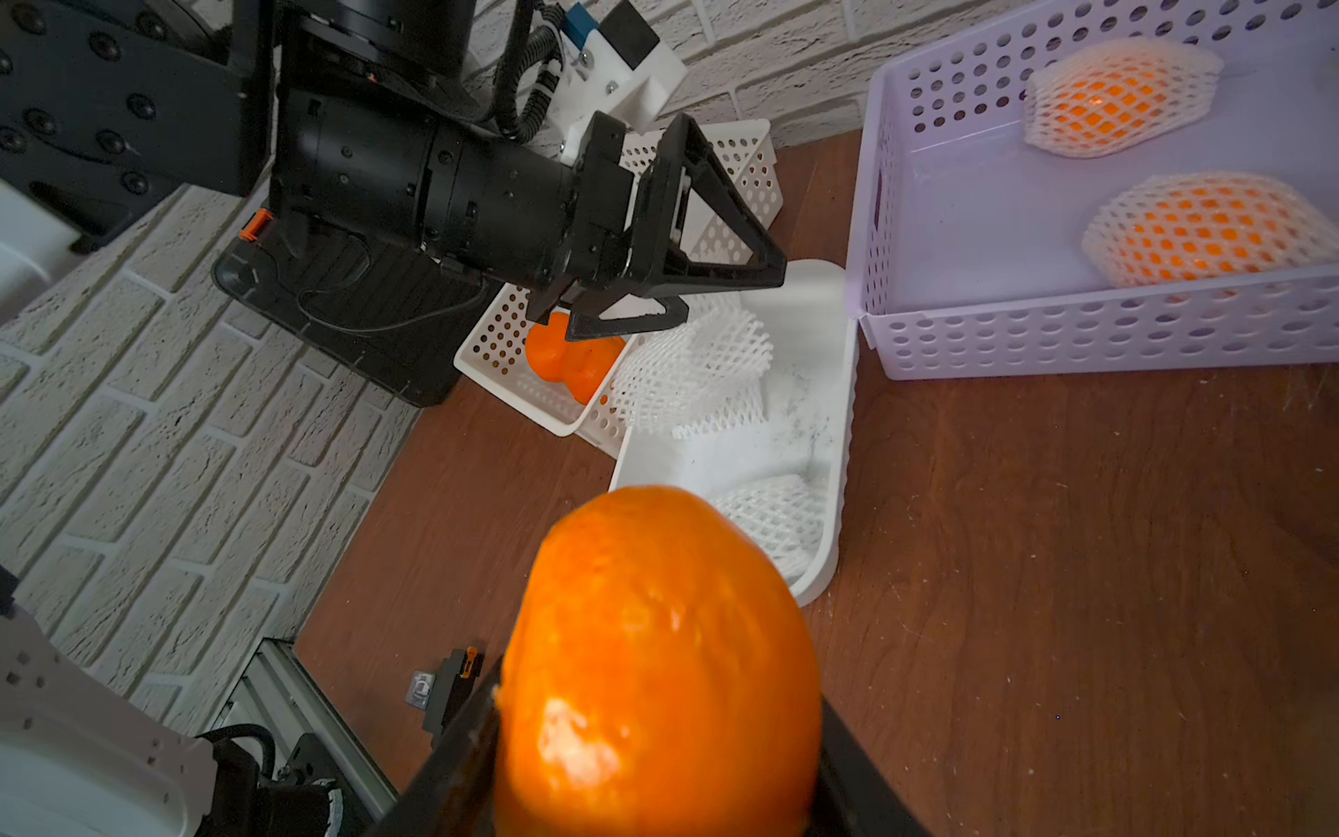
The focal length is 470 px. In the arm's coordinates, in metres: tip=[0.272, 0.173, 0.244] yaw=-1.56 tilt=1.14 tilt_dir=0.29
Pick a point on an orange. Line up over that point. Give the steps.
Orange: pixel (652, 653)
Where the gripper would land: (649, 678)
Offset right in the picture ~ 0.020 m
Offset up in the picture ~ -0.001 m
Picture right, in the arm's axes = (cos(yaw), sin(yaw)) = (cos(-1.56), sin(-1.56)) = (0.011, -1.000)
Picture up, in the arm's axes = (-sin(yaw), cos(yaw)) = (1.000, 0.011)
Move = offset right * picture right + offset up * picture up = 0.020 * (0.011, -1.000) + (-0.001) * (1.000, 0.011) = (-0.001, -0.020) m
Target = tip + move = (0.272, 0.173) + (-0.001, -0.020) = (0.271, 0.153) m
Distance to move = sqrt((-0.001)**2 + (-0.020)**2) = 0.02002 m
Lined up before the move (within 0.02 m)? 0.02002 >= 0.02, so no
